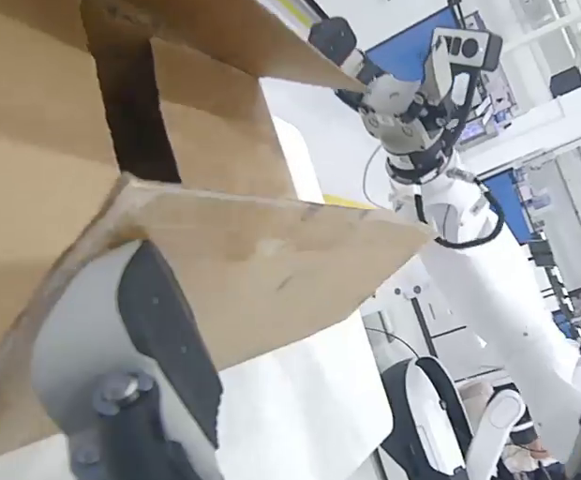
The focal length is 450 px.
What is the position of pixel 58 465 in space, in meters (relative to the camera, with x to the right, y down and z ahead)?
(-0.156, 0.153, 0.327)

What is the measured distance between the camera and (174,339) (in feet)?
0.341

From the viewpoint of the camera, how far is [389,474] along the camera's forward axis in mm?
1936

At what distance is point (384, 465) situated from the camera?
195.1 cm

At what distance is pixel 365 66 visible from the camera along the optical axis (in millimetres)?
401

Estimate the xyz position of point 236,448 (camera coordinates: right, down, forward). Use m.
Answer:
(-0.053, 0.203, 0.445)

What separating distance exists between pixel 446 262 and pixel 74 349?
0.445 metres

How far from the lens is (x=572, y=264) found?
581.3 cm

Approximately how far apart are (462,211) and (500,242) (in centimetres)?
6.8

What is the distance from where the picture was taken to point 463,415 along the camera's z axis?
209.3 cm

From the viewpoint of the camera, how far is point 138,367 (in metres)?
0.088

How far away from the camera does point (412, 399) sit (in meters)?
1.863

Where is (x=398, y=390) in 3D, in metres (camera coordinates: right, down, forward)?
(0.467, 0.661, 1.890)

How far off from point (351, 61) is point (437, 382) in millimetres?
2021

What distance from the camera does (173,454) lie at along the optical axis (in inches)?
3.04
